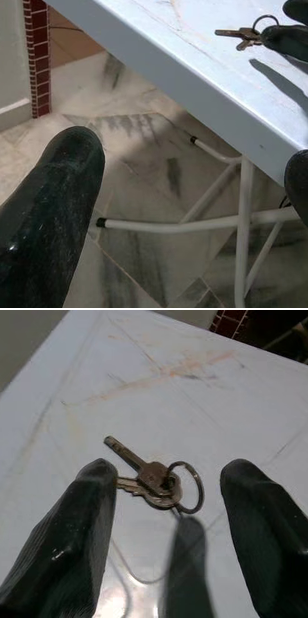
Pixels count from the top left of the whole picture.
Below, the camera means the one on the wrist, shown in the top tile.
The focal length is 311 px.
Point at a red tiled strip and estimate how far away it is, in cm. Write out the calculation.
Location: (38, 46)
Opposite edges: (26, 37), (49, 35)
Size in the image = √((49 − 26)² + (37 − 35)²) = 23 px
Actual size ≈ 6.1 cm
Distance from the camera = focal length × actual size / size in the image = 311 × 6.1 / 23 = 82.5 cm
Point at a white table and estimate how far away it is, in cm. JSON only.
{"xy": [183, 69], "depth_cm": 26.0}
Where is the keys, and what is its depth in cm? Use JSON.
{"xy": [241, 34], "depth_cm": 31.3}
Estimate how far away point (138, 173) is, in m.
1.020
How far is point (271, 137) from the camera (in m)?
0.240
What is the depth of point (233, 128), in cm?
25.7
